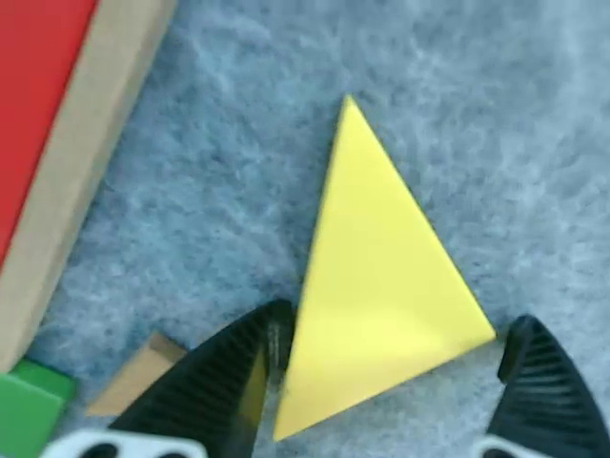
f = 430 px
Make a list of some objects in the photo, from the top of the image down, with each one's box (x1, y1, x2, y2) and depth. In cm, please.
1. red wooden block: [0, 0, 96, 265], 7.9 cm
2. yellow triangle block: [274, 96, 495, 440], 10.4 cm
3. brown wooden block: [86, 332, 187, 416], 11.5 cm
4. green block: [0, 360, 75, 458], 12.0 cm

